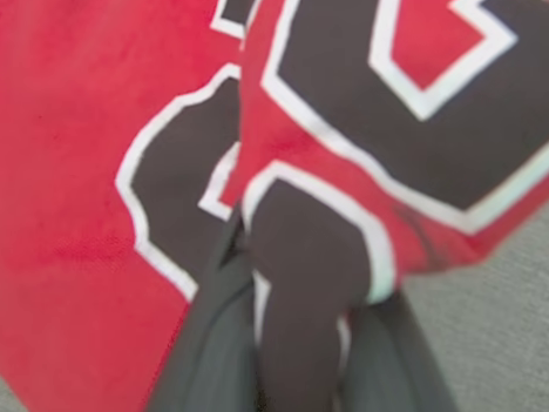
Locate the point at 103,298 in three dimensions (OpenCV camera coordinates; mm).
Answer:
(-33, 18, 115)

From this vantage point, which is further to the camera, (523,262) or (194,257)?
(523,262)

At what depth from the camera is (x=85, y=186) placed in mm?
122

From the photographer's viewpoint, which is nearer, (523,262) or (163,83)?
(163,83)

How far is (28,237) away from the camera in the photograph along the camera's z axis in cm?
12.5

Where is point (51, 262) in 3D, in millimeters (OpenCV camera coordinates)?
(-46, 11, 121)

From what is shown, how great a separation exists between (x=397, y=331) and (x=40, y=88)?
0.352ft

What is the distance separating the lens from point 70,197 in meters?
0.12

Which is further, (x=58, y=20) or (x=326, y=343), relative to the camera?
(x=58, y=20)

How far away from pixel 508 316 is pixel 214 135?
0.484 feet

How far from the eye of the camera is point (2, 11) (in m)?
0.16

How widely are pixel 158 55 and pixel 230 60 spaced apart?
0.058 ft

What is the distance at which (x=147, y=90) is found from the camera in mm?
122

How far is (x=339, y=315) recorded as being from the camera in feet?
0.24

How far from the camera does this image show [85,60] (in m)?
0.13

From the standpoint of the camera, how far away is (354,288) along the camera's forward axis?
0.07m

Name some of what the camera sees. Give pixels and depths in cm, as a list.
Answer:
- garment [49,129]: 13.2 cm

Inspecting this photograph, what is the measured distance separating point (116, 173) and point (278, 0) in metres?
0.05
